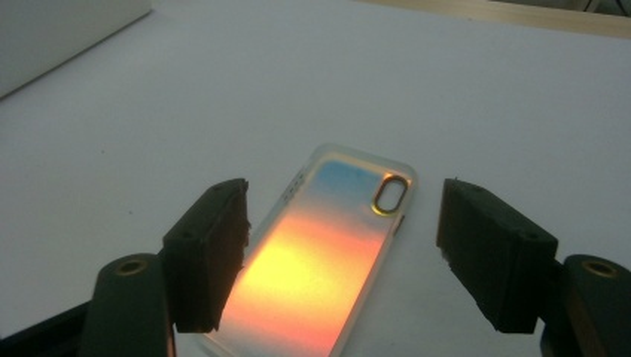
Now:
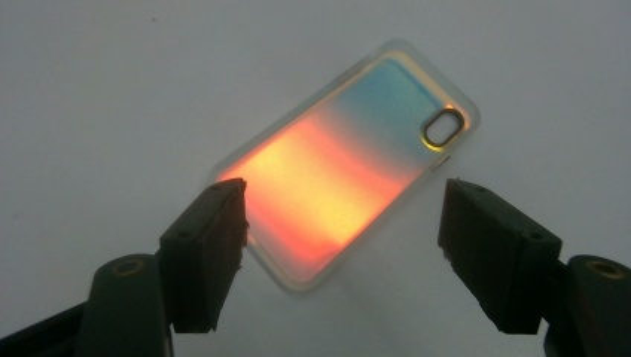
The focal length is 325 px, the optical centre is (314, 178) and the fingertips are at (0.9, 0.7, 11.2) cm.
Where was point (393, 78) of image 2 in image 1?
[332, 173]
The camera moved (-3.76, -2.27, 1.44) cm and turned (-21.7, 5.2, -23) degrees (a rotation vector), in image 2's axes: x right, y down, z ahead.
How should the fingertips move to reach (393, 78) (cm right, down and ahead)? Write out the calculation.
Match in image 1: (332, 173)
Lens distortion: small
Corrected for the turn = (332, 173) rotated by (21.7, -5.2, 23) degrees = (330, 49)
Disparity in x = 330 - 393 = -63 px
Pixels from centre = 330 - 314 = 16 px
Depth = (focal length * move right - pixels from centre * move ahead) / disparity = (325 * (-3.76) - 16 * 1.44) / (-63) = (-1222 - 23.04) / (-63) = -1245.04 / (-63) = 19.8 cm
Right of the camera = (x - centre x) * depth / focal length = (393 - 314) * 19.8 / 325 = 4.8 cm
Down from the camera = (y - centre y) * depth / focal length = (78 - 178) * 19.8 / 325 = -6.1 cm
Offset = (right, down, depth) - fingertips = (4.8, -6.1, 19.8) - (0.9, 0.7, 11.2) = (3.9, -6.8, 8.6) cm
Between the fingers? no
